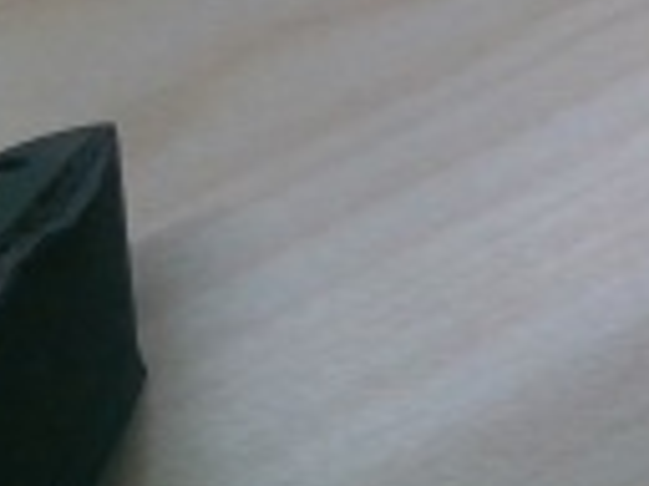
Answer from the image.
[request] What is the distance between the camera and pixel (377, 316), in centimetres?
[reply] About 11.0 cm
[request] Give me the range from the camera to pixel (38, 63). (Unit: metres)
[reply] About 0.122 m
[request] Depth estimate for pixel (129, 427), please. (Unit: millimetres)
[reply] About 107 mm
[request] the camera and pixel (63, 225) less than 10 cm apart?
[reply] Yes
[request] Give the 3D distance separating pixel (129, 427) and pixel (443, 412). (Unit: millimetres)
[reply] About 29 mm
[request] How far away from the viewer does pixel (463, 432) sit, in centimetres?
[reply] About 10.6 cm
